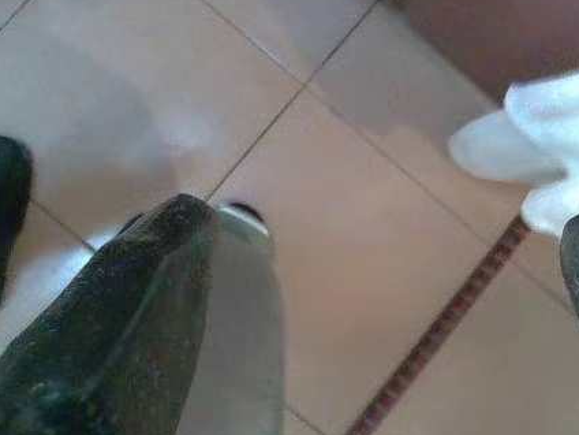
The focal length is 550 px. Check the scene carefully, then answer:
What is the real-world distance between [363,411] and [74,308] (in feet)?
2.033

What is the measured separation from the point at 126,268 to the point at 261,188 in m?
0.566

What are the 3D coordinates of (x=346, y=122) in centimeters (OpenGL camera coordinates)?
(6.7, 11.1, -63.7)

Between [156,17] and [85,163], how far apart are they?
0.183 metres

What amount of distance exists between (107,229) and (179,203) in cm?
57.0

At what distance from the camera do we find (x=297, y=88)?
25.04 inches

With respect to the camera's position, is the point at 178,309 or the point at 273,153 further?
the point at 273,153

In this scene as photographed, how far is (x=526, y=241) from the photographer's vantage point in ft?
2.086

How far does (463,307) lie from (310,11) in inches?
15.34

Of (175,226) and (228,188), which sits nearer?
(175,226)

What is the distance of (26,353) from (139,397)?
0.044 feet

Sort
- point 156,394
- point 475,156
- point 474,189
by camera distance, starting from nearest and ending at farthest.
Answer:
point 156,394, point 475,156, point 474,189

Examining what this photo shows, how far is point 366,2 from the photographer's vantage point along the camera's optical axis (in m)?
0.627

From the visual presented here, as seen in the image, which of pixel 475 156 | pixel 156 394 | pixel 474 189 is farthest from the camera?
pixel 474 189

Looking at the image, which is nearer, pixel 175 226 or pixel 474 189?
pixel 175 226

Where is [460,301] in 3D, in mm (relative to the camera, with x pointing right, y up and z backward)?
(203, -99, -639)

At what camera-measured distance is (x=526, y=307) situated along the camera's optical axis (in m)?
0.636

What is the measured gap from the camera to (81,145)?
634 millimetres

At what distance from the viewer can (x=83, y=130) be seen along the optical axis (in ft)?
2.079

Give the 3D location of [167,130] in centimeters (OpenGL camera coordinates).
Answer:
(-13.6, 9.9, -63.5)

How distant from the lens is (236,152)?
0.636 metres

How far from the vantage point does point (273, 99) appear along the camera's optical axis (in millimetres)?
635

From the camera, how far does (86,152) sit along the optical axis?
0.634 meters
